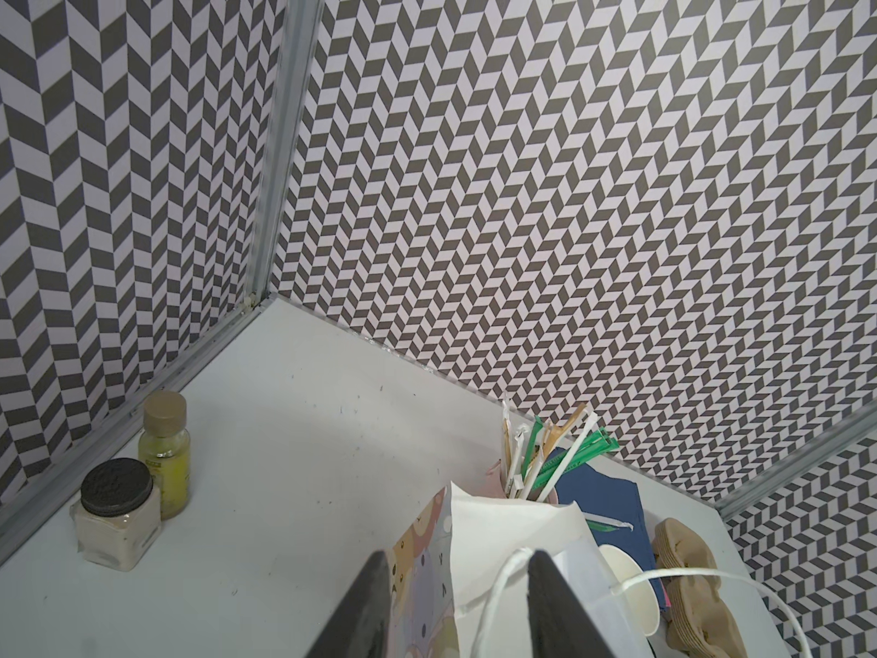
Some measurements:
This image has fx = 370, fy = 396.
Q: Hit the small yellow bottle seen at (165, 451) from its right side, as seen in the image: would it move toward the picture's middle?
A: No.
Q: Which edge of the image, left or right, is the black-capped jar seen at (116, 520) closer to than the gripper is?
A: Left.
